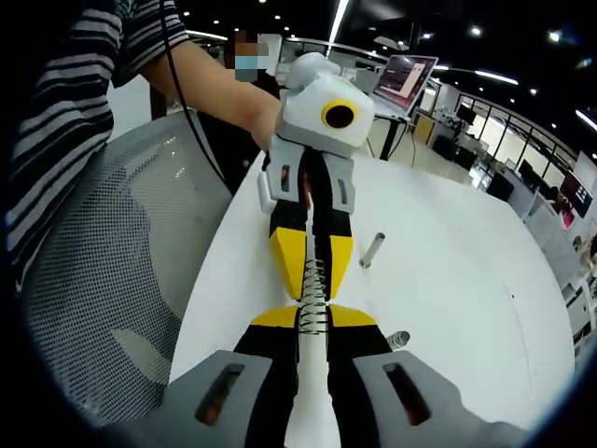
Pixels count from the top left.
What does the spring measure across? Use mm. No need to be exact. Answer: 15
